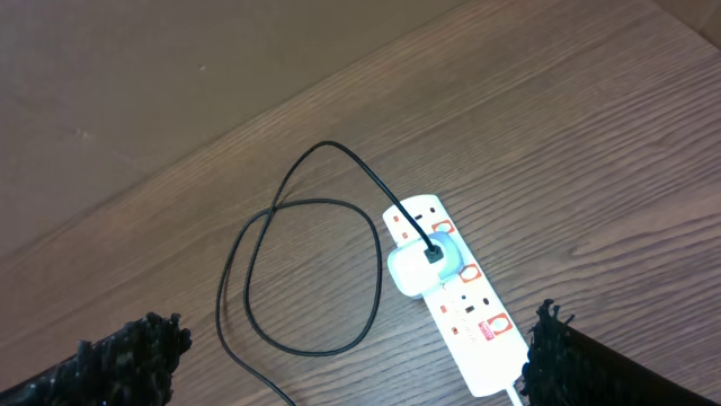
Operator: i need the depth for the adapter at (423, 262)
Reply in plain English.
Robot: In this image, the depth of the adapter at (423, 262) is roughly 0.350 m.
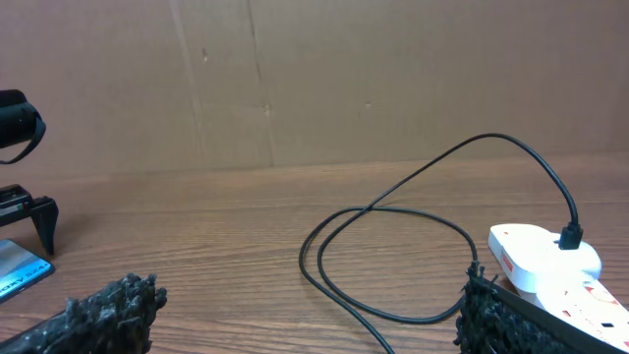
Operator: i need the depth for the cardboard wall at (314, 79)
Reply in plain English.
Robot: In this image, the depth of the cardboard wall at (314, 79) is roughly 0.576 m.
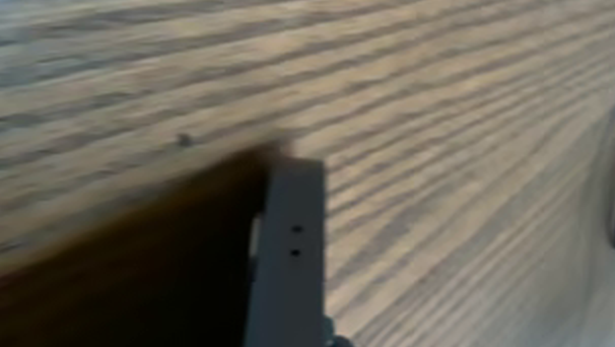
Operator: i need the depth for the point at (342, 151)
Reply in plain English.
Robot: In this image, the depth of the point at (342, 151) is roughly 0.109 m.
